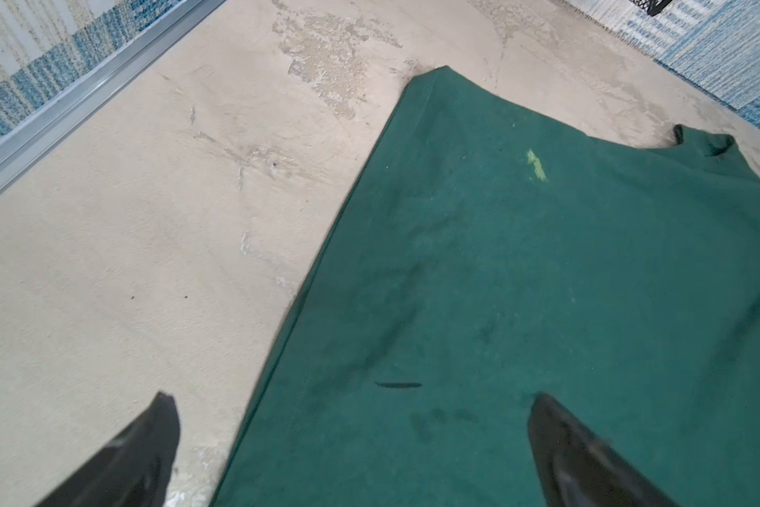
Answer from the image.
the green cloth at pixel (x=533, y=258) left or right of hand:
right
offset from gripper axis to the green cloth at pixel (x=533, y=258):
right: 6in and down: 3in
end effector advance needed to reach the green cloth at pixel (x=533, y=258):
7in
